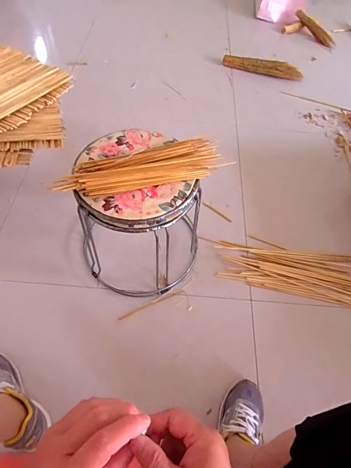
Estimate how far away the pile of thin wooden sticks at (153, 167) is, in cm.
65.6
